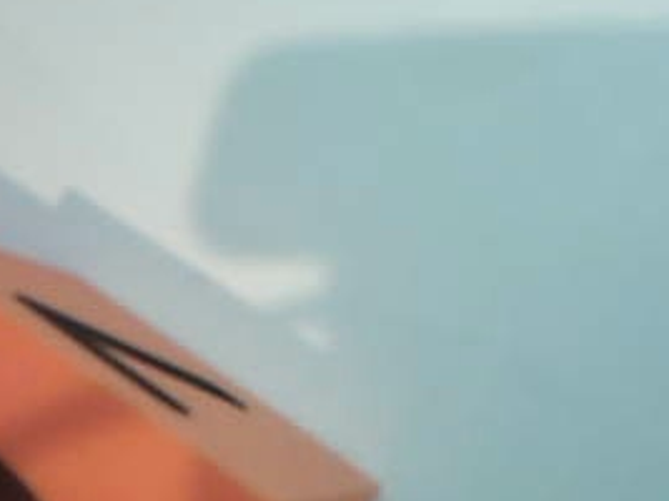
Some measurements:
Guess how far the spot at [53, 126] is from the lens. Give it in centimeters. around 16.0 centimeters
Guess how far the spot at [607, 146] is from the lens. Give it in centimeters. around 14.5 centimeters
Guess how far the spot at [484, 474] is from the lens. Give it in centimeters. around 14.2 centimeters
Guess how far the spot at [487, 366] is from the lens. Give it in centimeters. around 14.4 centimeters
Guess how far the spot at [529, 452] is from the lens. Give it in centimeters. around 14.1 centimeters
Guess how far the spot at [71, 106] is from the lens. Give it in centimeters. around 16.0 centimeters
